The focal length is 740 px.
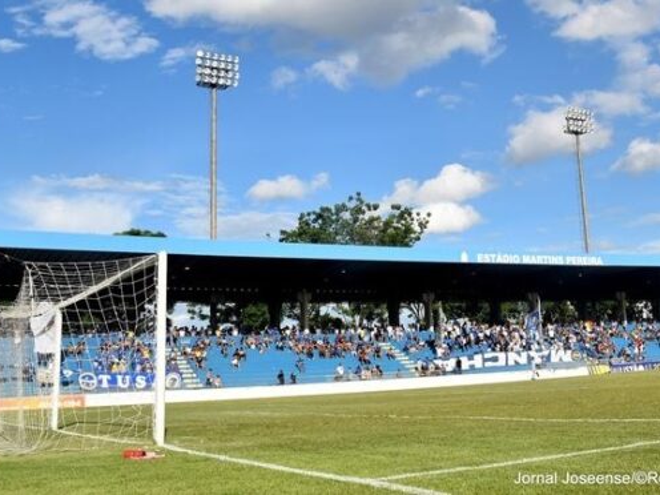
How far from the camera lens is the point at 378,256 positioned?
151ft

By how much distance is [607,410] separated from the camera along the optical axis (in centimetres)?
1442

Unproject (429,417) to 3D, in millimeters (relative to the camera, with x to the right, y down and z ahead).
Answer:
(2121, 3629, 15794)

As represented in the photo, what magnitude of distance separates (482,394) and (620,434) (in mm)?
16892

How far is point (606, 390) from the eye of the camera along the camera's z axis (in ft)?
75.2

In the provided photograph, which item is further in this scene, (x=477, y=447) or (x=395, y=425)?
(x=395, y=425)

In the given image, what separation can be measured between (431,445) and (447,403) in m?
11.3

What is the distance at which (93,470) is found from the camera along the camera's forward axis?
950 cm

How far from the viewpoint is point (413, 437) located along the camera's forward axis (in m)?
11.5

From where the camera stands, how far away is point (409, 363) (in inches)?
1926

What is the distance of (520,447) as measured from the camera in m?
9.34

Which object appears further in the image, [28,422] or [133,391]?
[133,391]

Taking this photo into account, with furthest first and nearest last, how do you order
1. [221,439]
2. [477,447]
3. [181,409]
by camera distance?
1. [181,409]
2. [221,439]
3. [477,447]

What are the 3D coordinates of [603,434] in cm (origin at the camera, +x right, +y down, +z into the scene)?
(380, 260, 1023)

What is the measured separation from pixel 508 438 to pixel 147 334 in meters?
25.6

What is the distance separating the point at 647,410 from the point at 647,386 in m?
10.7

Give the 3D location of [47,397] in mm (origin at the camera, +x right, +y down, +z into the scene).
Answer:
(-8328, 4411, 21857)

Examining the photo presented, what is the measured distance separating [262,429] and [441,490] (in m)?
8.87

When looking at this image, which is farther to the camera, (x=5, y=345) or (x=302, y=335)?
(x=302, y=335)

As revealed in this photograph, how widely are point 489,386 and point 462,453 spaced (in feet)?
92.6

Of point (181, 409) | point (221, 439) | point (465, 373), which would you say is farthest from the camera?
point (465, 373)

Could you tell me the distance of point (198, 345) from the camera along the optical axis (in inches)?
1734

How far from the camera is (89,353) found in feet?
97.9
